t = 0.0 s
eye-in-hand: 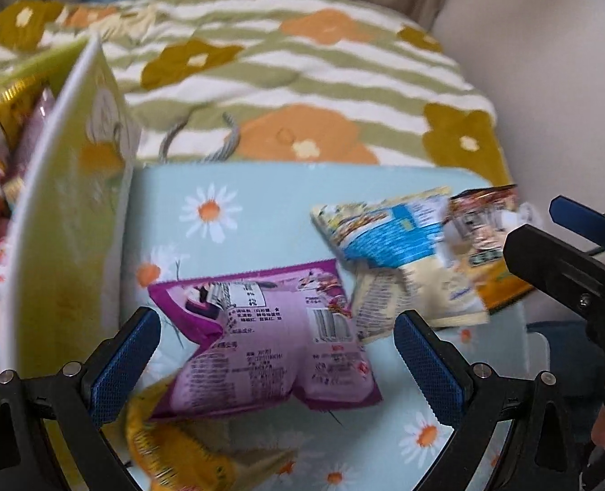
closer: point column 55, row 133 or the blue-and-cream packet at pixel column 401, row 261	Point column 55, row 133.
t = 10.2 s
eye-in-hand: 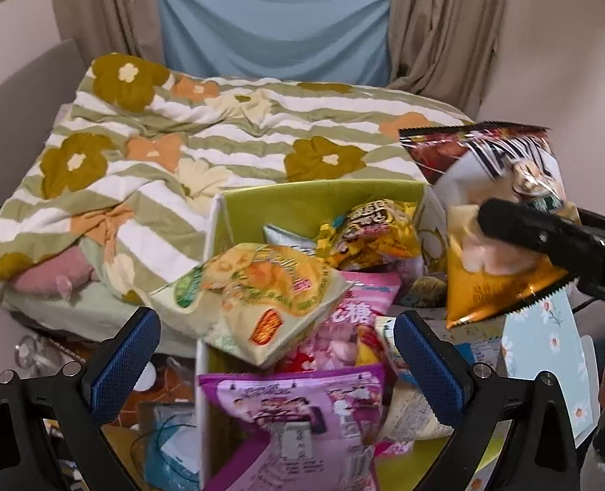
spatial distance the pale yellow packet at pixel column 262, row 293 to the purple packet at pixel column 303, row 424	8.5 centimeters.
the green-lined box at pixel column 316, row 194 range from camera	30.9 centimeters.
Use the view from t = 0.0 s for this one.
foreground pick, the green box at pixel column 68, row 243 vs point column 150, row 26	The green box at pixel column 68, row 243.
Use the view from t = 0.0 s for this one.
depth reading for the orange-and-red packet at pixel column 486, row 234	19.6 centimeters.
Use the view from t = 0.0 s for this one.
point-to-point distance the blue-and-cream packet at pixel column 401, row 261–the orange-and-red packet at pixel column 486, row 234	9.6 centimeters.
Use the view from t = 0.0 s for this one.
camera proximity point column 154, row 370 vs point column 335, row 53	Point column 154, row 370.
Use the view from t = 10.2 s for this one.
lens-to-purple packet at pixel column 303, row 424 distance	14.1 centimeters.
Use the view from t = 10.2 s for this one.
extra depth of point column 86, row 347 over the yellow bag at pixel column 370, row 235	53.8 centimeters.
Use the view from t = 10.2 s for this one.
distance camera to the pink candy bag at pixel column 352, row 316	22.0 centimeters.
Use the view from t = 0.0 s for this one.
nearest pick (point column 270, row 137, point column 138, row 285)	Point column 138, row 285.
